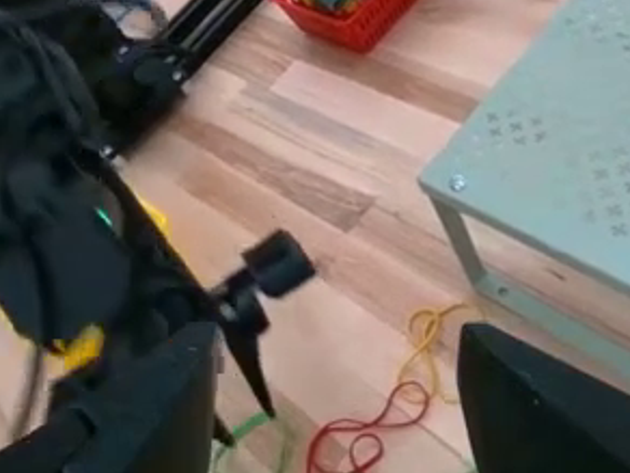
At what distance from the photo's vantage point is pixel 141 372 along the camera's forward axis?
3.37 inches

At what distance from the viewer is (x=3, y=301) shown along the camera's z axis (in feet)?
0.995

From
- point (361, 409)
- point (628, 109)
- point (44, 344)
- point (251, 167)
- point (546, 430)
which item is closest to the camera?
point (546, 430)

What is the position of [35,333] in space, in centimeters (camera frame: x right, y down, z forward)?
(-12.4, 4.3, 30.2)

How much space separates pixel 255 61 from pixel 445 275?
13.07 inches

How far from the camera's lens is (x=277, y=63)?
2.339 feet

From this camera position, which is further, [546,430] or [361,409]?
[361,409]

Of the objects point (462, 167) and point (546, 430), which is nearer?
point (546, 430)

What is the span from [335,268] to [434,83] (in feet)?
0.639

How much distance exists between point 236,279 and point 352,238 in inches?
6.55

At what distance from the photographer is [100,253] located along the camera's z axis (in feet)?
0.999

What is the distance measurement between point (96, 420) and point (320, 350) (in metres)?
0.457

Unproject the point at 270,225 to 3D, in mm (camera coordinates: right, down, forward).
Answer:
(-39, -9, 604)

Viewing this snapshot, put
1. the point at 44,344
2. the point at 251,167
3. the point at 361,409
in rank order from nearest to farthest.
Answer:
the point at 44,344
the point at 361,409
the point at 251,167

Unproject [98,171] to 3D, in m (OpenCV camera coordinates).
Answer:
(-0.117, -0.035, 0.369)

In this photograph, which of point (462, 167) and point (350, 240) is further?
point (350, 240)

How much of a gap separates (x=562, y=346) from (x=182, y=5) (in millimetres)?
590

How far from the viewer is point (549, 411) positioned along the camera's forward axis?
79 millimetres

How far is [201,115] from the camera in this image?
71.3cm

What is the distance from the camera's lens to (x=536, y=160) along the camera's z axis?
0.380m

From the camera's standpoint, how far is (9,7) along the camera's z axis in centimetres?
56.4

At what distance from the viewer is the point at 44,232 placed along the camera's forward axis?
0.991 ft

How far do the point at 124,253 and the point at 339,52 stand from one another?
437mm
